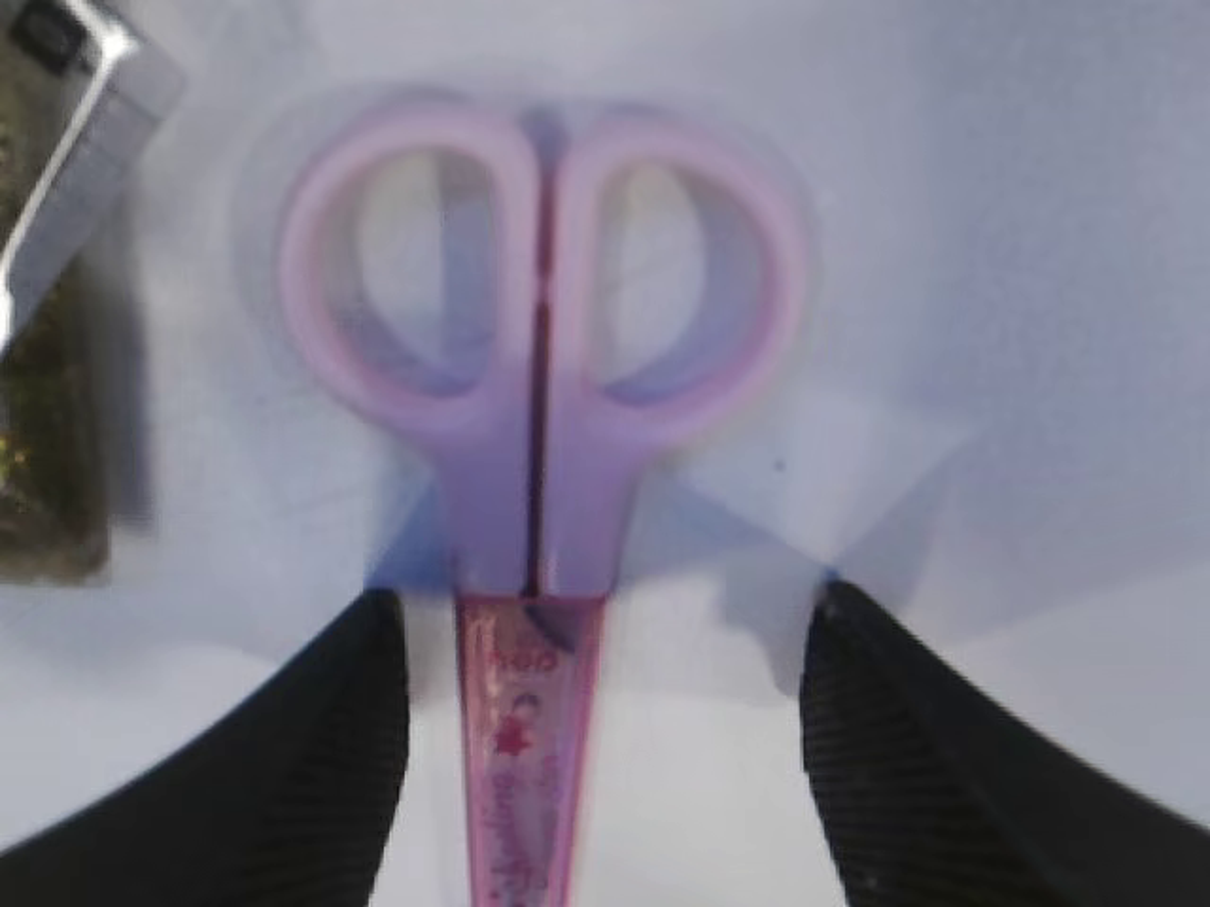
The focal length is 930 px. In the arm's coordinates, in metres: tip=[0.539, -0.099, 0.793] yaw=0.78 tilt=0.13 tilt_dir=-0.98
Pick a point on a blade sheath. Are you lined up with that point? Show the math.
Blade sheath: at (535, 737)
Where the gripper would land: (599, 612)
Error right in the image ≈ -0.008 m
Error up in the image ≈ -0.013 m
Image right, in the arm's axes = (cos(yaw), sin(yaw)) = (cos(0.78), sin(0.78)) = (0.711, 0.703)
Image up, in the arm's axes = (-sin(yaw), cos(yaw)) = (-0.703, 0.711)
Move = error right × image right + error up × image up = -0.008 × (0.711, 0.703) + (-0.013) × (-0.703, 0.711) = (0.003, -0.015) m
Goal = tip + move = (0.539, -0.099) + (0.003, -0.015) = (0.542, -0.114) m
Distance to move = √(0.003² + (-0.015)²) = 0.015 m
Lined up (within 0.02 m)? 0.015 < 0.02, so yes
